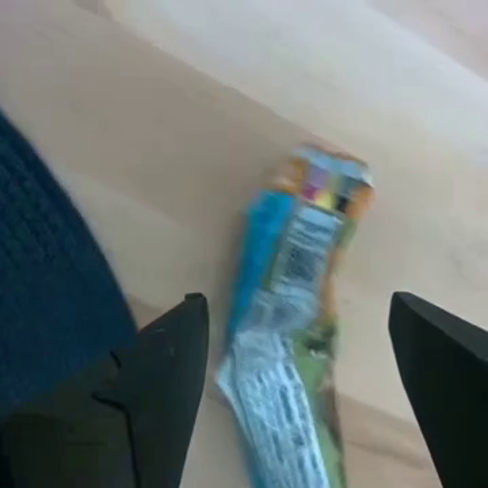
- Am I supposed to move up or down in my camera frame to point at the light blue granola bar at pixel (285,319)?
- Down in the wrist-cam view.
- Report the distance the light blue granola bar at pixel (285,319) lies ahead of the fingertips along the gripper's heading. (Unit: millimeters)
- The light blue granola bar at pixel (285,319): 17 millimetres.
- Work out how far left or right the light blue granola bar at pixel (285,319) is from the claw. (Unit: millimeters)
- Approximately 6 millimetres to the left.
